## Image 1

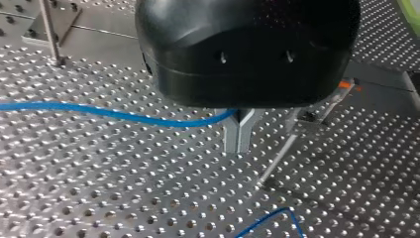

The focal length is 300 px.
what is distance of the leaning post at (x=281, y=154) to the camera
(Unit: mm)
305

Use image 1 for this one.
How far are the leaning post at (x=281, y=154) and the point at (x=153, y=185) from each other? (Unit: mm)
139

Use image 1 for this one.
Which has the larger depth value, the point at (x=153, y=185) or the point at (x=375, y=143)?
point at (x=375, y=143)

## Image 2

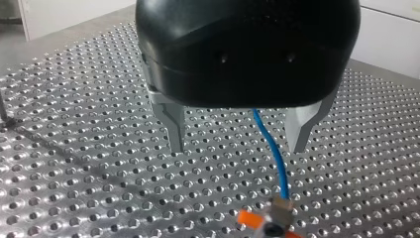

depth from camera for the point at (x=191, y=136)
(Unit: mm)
345

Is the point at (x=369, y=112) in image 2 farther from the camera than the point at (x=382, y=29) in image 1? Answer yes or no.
no

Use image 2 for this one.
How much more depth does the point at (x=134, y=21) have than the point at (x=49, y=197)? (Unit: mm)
345

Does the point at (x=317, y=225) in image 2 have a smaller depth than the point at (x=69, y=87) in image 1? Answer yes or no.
yes

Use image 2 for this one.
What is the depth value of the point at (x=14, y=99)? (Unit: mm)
343

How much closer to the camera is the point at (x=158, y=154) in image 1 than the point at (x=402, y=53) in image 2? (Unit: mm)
638

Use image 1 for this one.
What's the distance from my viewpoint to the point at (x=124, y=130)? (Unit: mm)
358

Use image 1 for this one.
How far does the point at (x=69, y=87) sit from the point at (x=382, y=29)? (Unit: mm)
620

